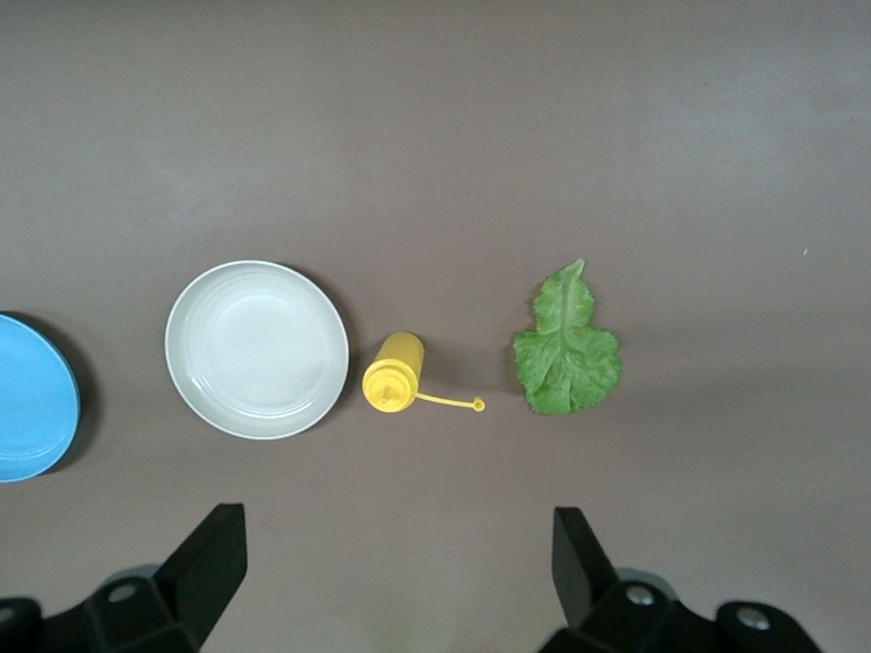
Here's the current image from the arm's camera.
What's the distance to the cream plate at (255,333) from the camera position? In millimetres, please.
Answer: 581
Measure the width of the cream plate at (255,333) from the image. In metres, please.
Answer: 0.197
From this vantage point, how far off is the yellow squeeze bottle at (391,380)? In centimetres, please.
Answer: 43.6
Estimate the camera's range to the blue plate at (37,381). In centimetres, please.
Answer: 58.0
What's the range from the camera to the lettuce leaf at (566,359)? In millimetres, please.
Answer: 571
